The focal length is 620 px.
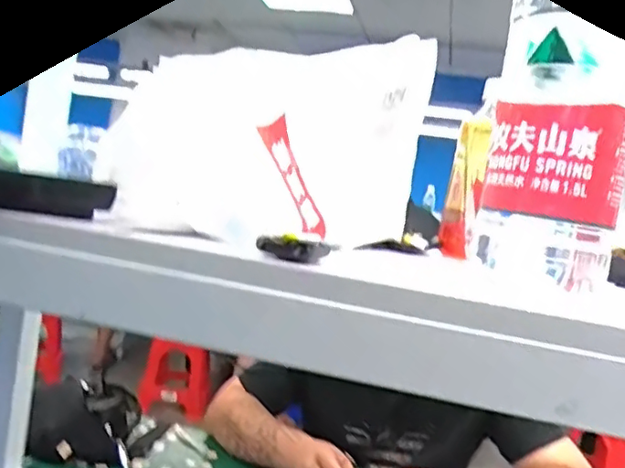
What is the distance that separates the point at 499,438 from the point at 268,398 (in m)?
0.425

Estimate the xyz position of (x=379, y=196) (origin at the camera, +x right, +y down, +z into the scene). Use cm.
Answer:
(5.8, -3.2, 53.8)

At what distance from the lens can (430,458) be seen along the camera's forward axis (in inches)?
43.46

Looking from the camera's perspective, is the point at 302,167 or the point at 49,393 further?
the point at 49,393

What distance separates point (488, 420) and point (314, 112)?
76.8cm

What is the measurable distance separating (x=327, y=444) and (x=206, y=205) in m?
0.534

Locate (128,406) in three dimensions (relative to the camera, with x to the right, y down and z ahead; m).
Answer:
(-0.330, 0.309, 1.112)

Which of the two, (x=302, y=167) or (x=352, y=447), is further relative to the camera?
(x=352, y=447)

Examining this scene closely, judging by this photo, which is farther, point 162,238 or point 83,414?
point 83,414

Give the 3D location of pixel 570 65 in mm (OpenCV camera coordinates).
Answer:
(154, -101, 371)

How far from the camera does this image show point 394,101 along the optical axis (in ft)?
1.577

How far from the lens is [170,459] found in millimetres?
1086

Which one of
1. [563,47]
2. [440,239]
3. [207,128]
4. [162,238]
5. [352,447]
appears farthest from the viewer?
[352,447]

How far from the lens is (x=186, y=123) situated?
52.0 cm

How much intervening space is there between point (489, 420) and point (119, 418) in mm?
641

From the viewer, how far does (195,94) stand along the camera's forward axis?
1.623ft

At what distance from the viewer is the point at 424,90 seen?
0.496 m

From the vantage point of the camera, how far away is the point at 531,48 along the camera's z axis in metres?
0.383

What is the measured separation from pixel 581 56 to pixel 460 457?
0.918 metres

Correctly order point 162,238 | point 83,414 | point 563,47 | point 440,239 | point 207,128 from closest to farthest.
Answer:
point 563,47
point 162,238
point 207,128
point 440,239
point 83,414

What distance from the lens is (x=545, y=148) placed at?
14.82 inches

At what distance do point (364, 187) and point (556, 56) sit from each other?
193 mm

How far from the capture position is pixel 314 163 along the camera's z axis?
467 mm
